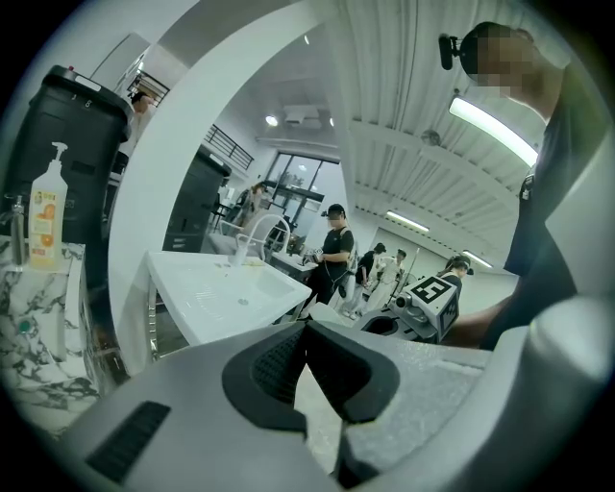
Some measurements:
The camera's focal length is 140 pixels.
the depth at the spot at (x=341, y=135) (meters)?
The spot at (x=341, y=135) sits 1.80 m from the camera.
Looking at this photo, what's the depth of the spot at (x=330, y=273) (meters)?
Measured from the camera, the spot at (x=330, y=273) is 1.74 m away.
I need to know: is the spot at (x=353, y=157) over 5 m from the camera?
No.
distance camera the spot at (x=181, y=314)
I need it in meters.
Along the camera's viewing axis, the spot at (x=181, y=314) is 0.26 m out.
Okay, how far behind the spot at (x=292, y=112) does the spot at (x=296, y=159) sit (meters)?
The offset in depth of the spot at (x=296, y=159) relative to the spot at (x=292, y=112) is 2.05 m.
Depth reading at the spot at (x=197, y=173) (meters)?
The z-distance from the camera to the spot at (x=197, y=173) is 0.70 m.
